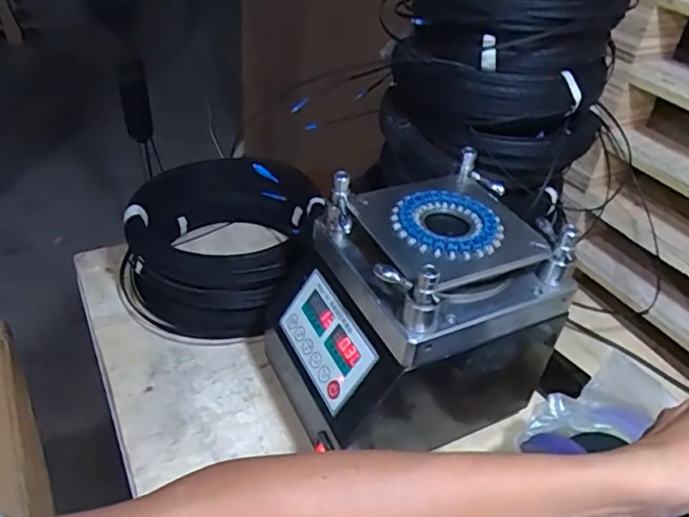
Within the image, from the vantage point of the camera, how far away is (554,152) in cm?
88.1

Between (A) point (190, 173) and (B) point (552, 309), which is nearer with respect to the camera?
(B) point (552, 309)

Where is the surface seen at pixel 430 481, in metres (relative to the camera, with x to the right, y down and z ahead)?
(0.045, 0.117, 0.303)

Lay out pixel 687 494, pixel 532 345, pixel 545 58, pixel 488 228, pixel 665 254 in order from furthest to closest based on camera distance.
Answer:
pixel 665 254
pixel 545 58
pixel 532 345
pixel 488 228
pixel 687 494

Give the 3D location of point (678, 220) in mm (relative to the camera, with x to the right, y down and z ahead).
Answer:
(569, -64, 985)

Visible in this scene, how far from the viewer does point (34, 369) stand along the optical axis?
1.656 meters

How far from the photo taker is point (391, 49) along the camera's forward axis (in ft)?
3.318

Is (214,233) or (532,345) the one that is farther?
(214,233)

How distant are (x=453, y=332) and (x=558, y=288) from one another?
0.465 feet

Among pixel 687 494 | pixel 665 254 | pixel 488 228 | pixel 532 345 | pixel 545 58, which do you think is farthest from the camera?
pixel 665 254

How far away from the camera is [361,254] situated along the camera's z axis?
64.6cm

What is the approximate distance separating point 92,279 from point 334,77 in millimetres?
756

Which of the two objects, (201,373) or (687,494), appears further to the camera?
(201,373)

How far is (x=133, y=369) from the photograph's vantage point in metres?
0.789

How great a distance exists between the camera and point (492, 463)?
0.319 metres

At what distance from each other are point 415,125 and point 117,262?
1.718 ft

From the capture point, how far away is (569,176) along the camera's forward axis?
3.471ft

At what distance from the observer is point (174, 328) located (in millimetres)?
834

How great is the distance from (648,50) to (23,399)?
1122 millimetres

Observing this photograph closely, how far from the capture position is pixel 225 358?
2.651 feet

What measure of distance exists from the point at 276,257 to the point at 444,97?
343mm

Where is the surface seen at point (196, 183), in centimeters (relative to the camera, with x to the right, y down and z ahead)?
(-24.6, -12.5, 96.4)

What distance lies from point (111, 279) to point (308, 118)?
0.802 meters
